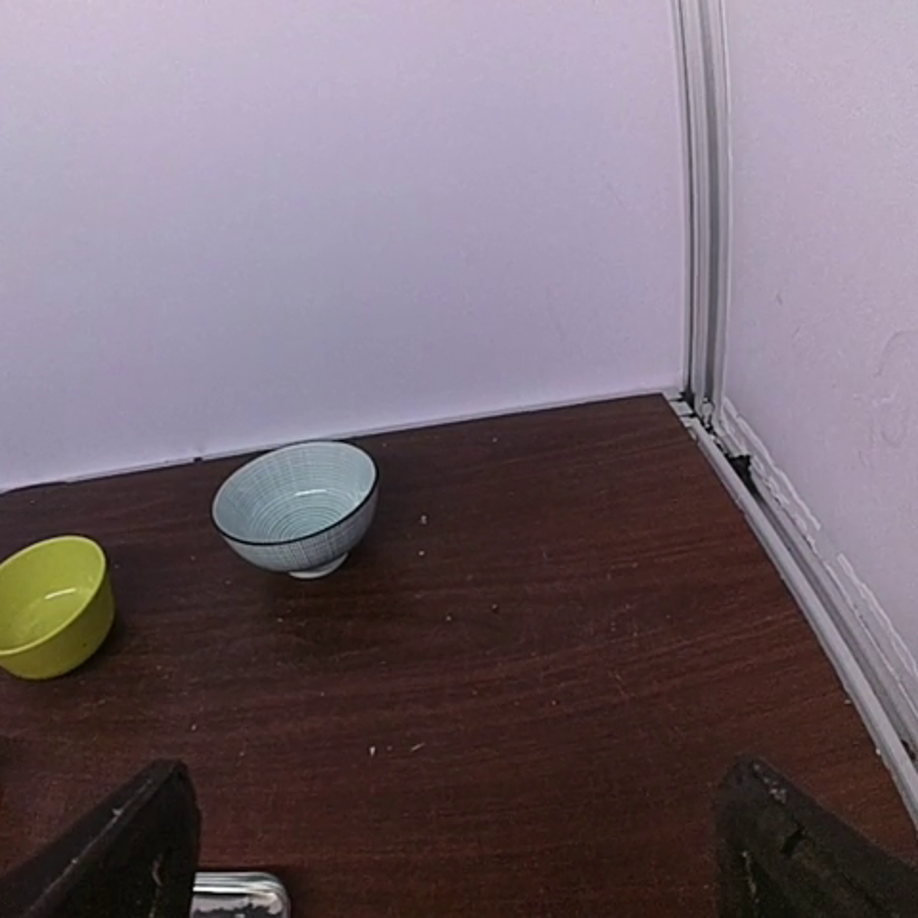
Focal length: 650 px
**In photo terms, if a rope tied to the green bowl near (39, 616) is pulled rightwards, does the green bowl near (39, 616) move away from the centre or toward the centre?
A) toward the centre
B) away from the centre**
A

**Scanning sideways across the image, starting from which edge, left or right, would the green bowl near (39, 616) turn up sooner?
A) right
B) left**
B

